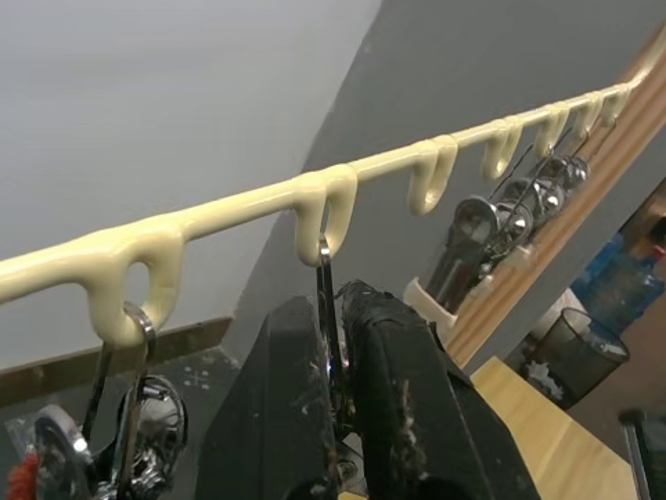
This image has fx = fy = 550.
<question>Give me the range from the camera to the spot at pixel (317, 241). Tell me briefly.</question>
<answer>That's 0.101 m.</answer>
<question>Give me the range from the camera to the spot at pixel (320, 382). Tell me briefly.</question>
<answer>That's 0.069 m.</answer>
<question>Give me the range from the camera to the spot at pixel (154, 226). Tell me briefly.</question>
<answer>That's 0.079 m.</answer>
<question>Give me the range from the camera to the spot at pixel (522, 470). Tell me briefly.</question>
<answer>That's 0.064 m.</answer>
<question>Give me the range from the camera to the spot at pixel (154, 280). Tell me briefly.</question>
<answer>That's 0.082 m.</answer>
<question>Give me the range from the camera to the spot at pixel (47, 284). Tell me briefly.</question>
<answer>That's 0.068 m.</answer>
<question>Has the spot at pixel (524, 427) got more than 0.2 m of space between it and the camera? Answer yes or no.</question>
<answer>Yes</answer>
